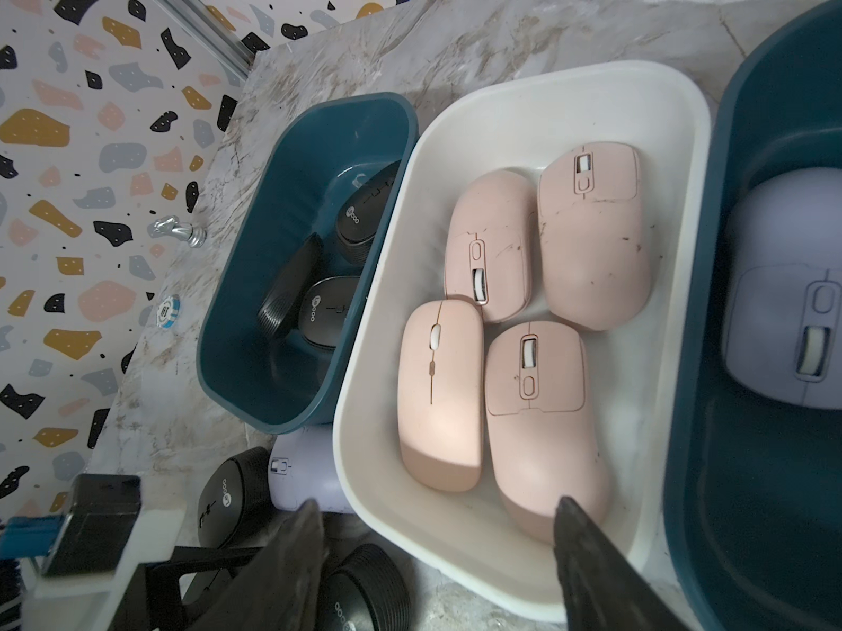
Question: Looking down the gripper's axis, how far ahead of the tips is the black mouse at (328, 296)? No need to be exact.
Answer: 8 in

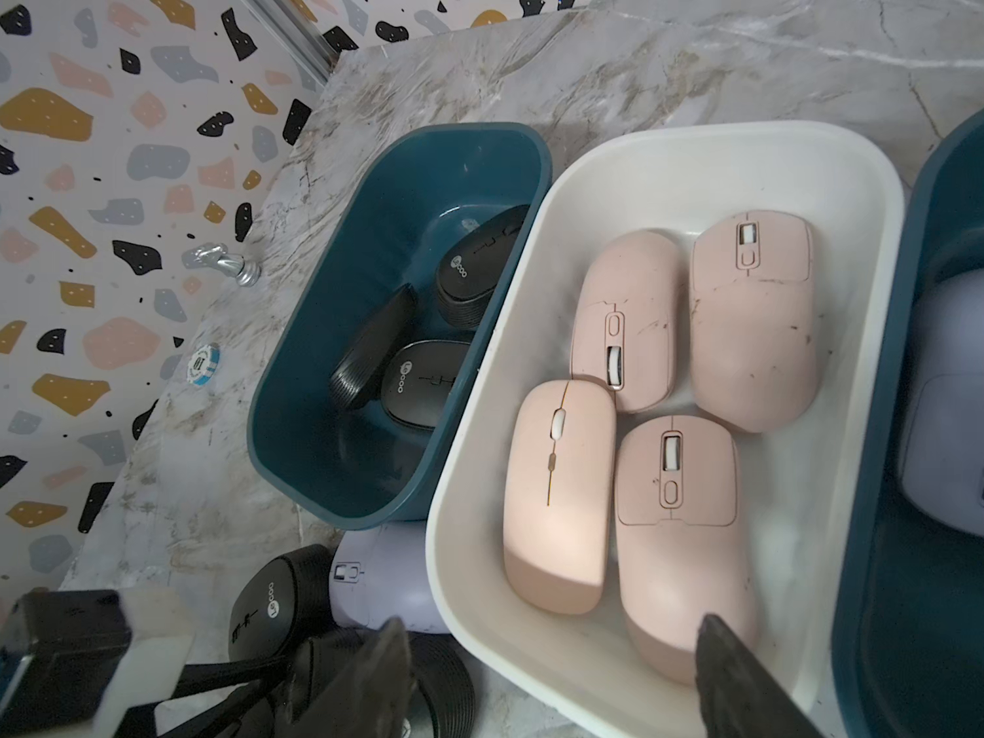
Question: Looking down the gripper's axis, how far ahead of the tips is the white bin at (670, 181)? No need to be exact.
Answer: 8 in

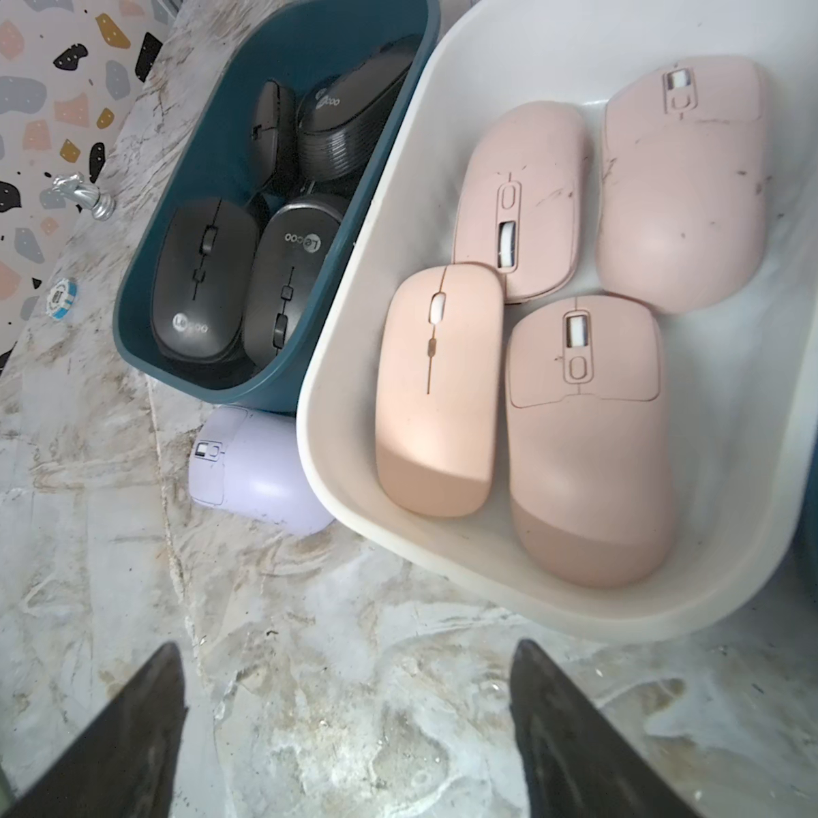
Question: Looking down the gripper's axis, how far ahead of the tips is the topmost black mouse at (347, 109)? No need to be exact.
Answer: 9 in

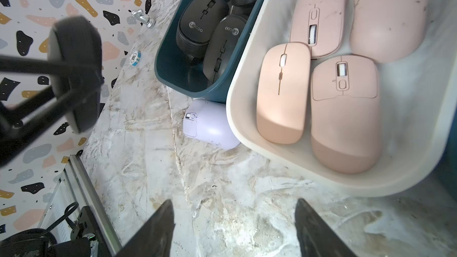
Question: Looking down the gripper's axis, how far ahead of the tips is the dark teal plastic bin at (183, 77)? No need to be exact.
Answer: 10 in

